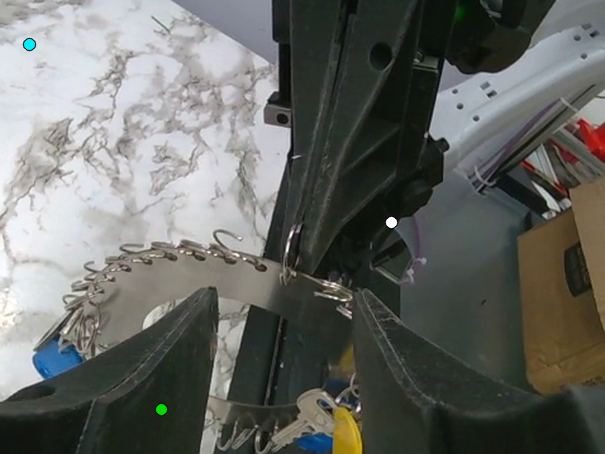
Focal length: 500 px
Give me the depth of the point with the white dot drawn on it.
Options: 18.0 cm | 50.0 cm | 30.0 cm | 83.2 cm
50.0 cm

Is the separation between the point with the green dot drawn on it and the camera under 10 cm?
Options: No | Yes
Yes

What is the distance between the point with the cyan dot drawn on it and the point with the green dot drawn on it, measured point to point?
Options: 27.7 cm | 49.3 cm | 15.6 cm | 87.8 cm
49.3 cm

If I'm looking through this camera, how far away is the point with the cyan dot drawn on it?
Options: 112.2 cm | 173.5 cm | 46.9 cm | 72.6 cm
46.9 cm

